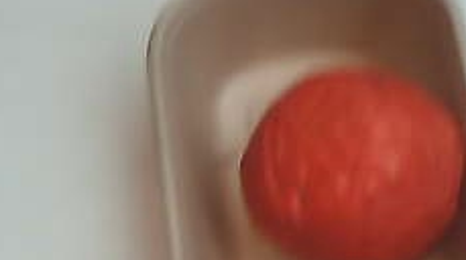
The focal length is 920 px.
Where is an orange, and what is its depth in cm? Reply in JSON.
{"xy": [353, 159], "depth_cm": 28.4}
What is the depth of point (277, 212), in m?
0.294
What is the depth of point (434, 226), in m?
0.298
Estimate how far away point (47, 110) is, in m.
0.390
